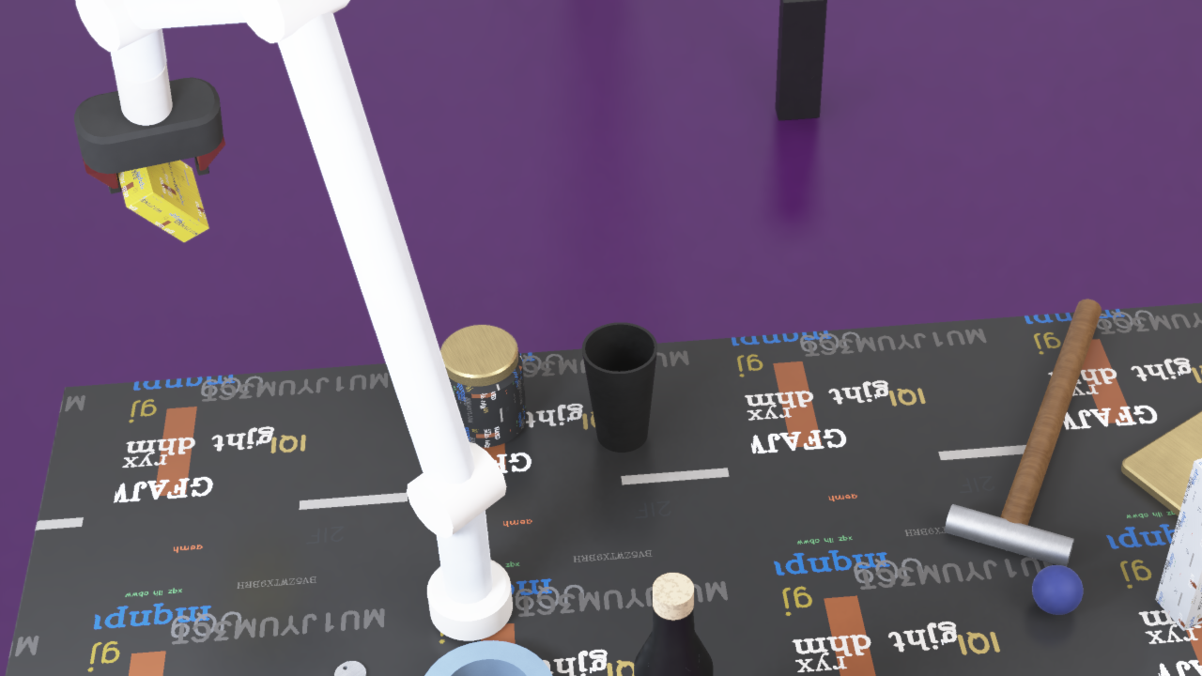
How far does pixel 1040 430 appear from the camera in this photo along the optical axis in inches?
66.26

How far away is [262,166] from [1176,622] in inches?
85.66

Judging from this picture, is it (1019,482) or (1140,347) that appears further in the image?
(1140,347)

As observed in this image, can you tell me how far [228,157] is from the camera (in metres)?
3.345

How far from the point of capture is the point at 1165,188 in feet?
10.476

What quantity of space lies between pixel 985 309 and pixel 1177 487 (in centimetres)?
134.5

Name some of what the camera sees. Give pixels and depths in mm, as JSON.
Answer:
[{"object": "jar", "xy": [486, 383], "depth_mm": 1663}, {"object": "ball", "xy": [1057, 590], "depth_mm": 1527}]

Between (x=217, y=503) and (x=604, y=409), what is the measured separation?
373 millimetres

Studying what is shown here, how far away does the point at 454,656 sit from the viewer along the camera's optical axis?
1.511m

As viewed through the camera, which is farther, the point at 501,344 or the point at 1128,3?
the point at 1128,3

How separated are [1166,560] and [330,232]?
194.2 cm

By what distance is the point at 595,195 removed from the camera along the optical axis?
3226mm

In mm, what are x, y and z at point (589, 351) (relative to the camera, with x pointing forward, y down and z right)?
(1672, 13, -11)

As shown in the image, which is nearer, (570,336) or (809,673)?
(809,673)

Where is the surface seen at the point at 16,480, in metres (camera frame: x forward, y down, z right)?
(2.749, 0.218, -0.896)

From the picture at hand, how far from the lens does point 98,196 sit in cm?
326.8

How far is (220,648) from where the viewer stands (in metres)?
1.555

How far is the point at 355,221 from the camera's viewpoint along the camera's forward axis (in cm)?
131.5
